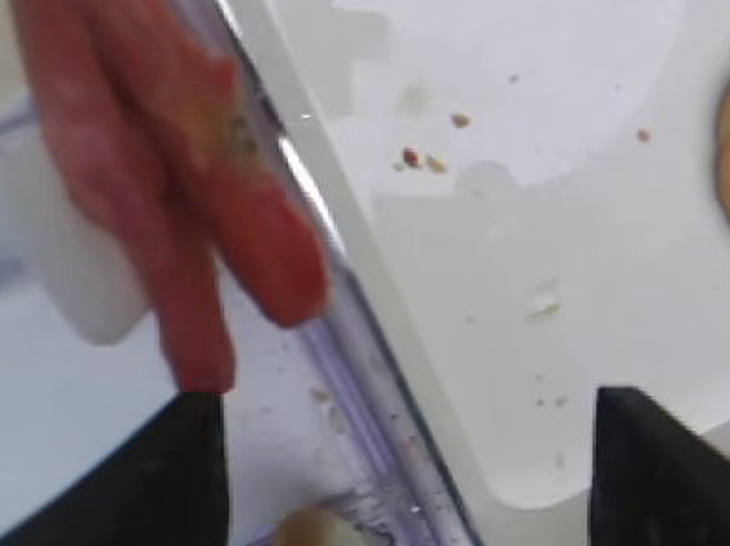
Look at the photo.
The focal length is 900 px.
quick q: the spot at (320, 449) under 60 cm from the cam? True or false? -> True.
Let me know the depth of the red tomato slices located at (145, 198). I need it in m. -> 0.164 m.
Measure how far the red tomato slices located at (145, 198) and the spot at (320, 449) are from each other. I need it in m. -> 0.113 m.
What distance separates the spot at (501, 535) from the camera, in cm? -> 26.4 cm.
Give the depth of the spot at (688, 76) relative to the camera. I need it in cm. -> 22.7 cm.
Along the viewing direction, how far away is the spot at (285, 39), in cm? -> 20.3 cm.
